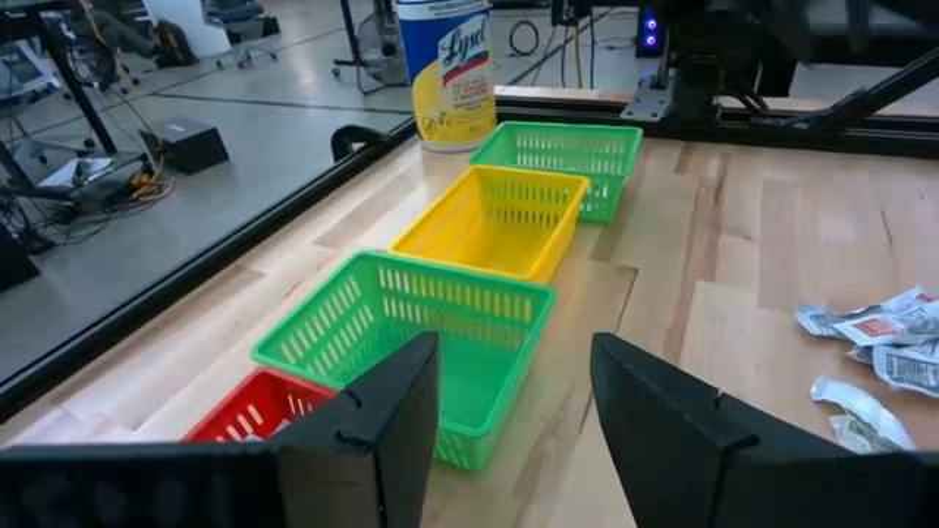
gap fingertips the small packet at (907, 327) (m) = 0.316
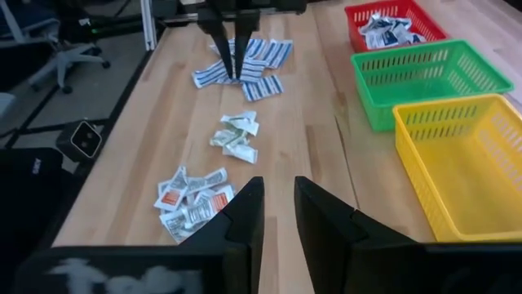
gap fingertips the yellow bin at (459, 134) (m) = 0.306
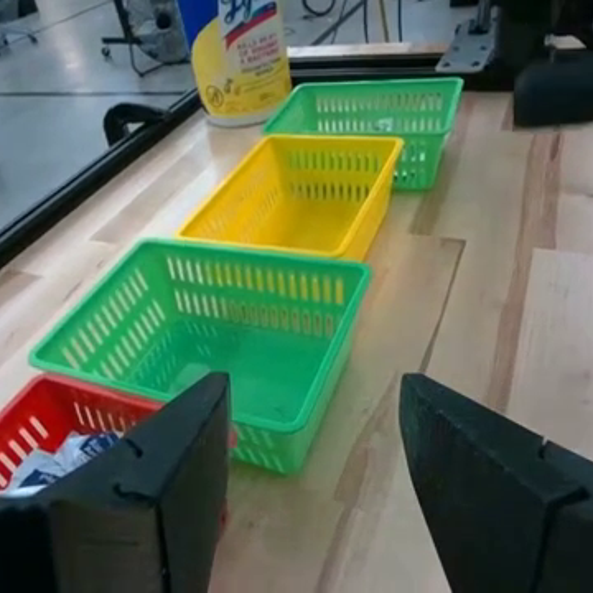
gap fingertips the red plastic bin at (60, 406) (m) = 0.191
